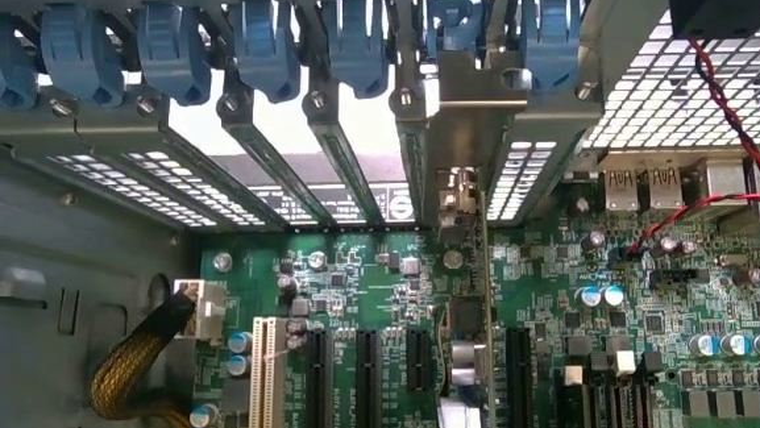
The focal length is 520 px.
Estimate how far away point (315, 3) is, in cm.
10.5
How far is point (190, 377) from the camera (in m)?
0.217
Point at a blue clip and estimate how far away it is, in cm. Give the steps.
Location: (81, 55)
Edge pixels: (69, 4), (90, 103)
Apparent size = √((90 - 69)² + (103 - 4)²) = 101 px
Actual size ≈ 2.0 cm
Distance = focal length × actual size / apparent size = 520 × 2.0 / 101 = 10.3 cm
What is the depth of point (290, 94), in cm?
11.6
